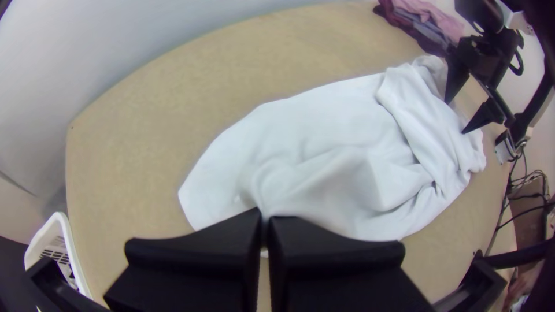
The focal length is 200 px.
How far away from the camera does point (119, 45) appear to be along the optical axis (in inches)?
12.15

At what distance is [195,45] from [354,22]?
421 millimetres

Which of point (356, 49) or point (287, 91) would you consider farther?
point (356, 49)

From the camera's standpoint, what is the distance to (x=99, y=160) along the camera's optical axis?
0.28m

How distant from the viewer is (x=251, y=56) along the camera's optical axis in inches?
13.67

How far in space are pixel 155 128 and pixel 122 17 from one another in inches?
11.19

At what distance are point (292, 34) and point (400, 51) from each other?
0.29 meters

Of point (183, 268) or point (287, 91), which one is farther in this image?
point (287, 91)

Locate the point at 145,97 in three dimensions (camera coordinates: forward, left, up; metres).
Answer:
(0.323, 0.228, 0.120)

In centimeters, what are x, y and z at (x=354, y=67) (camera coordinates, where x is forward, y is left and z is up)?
(33.0, -17.6, 18.0)

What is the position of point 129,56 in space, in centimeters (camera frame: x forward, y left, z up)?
(34.7, 31.7, 24.6)

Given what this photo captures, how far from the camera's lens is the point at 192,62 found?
1.155 feet

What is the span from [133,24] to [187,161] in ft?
1.15

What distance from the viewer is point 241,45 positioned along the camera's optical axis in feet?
1.20

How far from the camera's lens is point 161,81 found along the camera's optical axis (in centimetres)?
33.7

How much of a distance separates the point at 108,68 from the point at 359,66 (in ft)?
1.84

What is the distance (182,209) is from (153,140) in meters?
0.14

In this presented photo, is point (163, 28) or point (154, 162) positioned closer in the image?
point (154, 162)

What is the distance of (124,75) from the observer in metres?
0.37

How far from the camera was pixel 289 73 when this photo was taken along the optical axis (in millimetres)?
324

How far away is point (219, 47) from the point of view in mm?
368

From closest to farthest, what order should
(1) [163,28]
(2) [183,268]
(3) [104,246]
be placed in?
1. (2) [183,268]
2. (3) [104,246]
3. (1) [163,28]

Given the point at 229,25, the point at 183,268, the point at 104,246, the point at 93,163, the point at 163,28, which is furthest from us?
the point at 229,25
